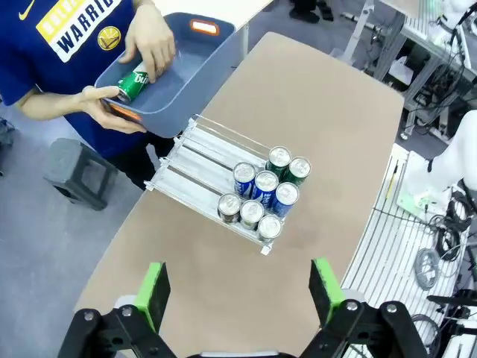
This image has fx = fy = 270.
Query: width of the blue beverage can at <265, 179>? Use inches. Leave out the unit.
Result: 1.7
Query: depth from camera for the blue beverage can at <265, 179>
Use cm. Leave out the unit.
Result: 59.0
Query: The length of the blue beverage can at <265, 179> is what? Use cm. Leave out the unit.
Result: 7.5
